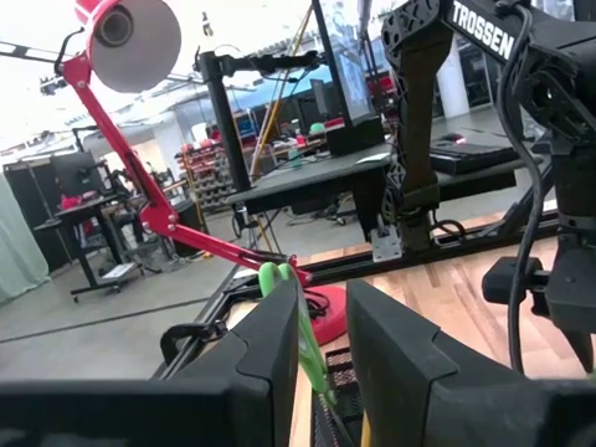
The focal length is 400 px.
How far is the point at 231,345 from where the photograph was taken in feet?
0.22

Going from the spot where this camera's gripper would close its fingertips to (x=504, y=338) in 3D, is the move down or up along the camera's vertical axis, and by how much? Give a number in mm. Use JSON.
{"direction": "down", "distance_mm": 106}

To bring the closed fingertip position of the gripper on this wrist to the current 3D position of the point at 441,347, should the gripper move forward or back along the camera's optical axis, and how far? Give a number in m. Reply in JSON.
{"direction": "back", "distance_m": 0.041}

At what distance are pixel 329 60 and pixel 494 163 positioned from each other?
579mm

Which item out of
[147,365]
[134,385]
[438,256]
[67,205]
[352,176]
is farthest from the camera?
[67,205]

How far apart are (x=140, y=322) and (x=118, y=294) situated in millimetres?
1055

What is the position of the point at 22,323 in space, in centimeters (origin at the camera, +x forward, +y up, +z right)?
(396.1, -101.8, -280.4)

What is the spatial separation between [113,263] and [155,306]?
58.94 inches

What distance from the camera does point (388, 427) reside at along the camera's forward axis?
0.07 meters

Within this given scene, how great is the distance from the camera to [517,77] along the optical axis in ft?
1.04

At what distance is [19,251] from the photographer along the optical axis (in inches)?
180.69

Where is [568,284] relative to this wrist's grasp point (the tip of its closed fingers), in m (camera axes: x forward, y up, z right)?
(0.185, -0.024, 0.189)

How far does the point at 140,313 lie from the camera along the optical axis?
3.33 metres

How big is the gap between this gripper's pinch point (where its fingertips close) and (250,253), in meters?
0.49

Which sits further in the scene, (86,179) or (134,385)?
(86,179)

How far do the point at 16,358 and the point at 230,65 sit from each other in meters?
3.29

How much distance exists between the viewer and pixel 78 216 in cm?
390.5

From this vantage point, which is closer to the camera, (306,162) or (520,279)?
(520,279)

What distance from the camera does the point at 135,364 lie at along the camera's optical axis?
97.41 inches

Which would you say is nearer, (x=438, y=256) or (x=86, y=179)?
(x=438, y=256)

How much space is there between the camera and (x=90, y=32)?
1.495 ft

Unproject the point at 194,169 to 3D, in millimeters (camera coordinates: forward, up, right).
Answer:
(4733, 639, -1232)

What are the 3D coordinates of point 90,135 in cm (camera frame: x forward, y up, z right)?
(466.9, 103.7, -246.5)

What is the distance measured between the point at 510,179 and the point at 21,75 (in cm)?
541.7

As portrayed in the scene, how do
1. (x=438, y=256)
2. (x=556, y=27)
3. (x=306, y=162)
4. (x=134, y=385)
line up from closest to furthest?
(x=134, y=385) → (x=556, y=27) → (x=438, y=256) → (x=306, y=162)

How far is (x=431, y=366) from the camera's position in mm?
62

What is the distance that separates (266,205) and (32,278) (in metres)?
4.80
